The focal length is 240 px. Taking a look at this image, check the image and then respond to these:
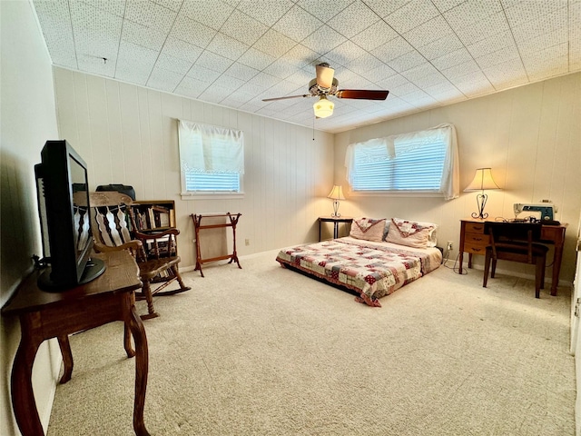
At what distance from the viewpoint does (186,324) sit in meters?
2.05

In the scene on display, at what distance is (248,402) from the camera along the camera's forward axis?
1282 millimetres

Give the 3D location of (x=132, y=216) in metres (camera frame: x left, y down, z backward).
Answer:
(1.63, -0.01, -2.46)

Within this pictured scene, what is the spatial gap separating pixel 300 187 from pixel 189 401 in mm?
3919

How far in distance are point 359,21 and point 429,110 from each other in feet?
8.46

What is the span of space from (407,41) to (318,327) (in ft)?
8.51

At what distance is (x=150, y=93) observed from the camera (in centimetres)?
307

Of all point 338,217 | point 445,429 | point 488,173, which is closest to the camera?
point 445,429

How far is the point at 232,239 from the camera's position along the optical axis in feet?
12.9

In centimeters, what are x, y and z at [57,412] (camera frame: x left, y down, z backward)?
(119, 100, -123)

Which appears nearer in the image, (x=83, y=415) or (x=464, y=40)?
(x=83, y=415)

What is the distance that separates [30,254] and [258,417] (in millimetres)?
1385

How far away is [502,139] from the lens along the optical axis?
3195 millimetres

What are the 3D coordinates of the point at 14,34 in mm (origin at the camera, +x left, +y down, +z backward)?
(1427, -952, -1244)

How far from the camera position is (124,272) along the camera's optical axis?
3.77 ft

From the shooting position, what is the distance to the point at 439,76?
9.03 ft

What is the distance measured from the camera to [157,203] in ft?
9.92

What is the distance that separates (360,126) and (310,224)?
2.20 m

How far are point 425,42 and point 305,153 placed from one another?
112 inches

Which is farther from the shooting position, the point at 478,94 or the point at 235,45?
the point at 478,94

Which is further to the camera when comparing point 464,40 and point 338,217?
point 338,217

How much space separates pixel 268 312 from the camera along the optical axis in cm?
224

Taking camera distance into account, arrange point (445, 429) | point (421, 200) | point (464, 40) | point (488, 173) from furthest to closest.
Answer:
point (421, 200)
point (488, 173)
point (464, 40)
point (445, 429)
